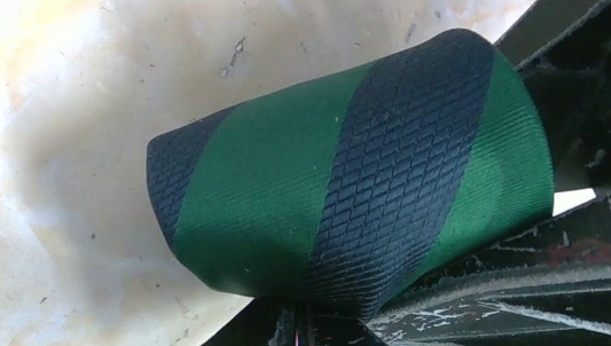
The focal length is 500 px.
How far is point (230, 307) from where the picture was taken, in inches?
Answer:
5.6in
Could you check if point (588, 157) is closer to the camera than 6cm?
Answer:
no
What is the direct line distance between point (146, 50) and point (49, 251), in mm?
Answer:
51mm
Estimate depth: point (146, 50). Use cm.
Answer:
11.4cm
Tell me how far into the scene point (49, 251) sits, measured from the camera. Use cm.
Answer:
11.1cm
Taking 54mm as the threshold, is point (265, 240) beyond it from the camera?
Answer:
yes
